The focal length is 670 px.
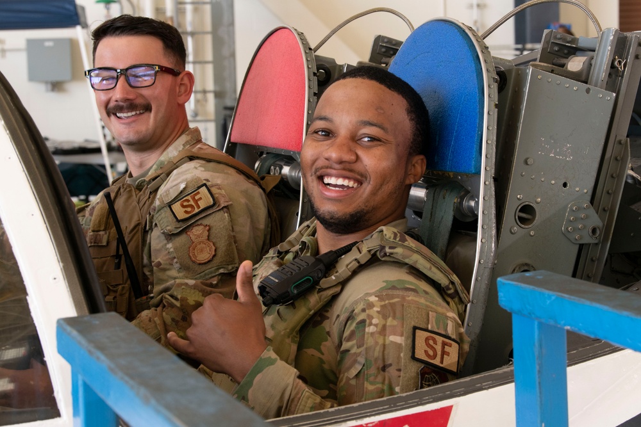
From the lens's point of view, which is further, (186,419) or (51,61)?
(51,61)

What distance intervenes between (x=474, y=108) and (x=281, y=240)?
771mm

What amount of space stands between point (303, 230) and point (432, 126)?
1.24 ft

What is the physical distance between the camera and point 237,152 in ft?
7.46

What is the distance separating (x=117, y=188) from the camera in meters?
1.86

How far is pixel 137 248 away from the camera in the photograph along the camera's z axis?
5.58 ft

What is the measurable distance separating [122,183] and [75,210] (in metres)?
0.95

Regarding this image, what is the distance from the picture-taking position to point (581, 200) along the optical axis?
4.82 ft

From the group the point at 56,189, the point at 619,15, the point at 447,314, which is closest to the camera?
the point at 56,189

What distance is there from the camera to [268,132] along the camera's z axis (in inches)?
79.7

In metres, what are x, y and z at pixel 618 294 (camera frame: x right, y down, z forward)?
(0.30, 0.08, 0.67)

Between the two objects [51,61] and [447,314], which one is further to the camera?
[51,61]

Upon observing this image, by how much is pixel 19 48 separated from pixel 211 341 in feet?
20.6

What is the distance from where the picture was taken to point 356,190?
135 cm

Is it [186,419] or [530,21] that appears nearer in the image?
[186,419]

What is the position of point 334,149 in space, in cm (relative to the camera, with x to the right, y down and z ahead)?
(3, -13, 135)

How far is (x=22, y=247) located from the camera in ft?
2.86

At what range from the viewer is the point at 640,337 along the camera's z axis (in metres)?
0.61

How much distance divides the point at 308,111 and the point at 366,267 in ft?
2.30

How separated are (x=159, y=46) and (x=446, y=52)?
2.90 ft

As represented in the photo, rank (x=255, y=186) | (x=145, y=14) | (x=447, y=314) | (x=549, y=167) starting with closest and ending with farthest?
(x=447, y=314)
(x=549, y=167)
(x=255, y=186)
(x=145, y=14)

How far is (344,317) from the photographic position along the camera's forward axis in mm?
1139

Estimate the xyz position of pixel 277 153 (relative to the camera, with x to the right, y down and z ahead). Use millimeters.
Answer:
(-136, -190, 2129)
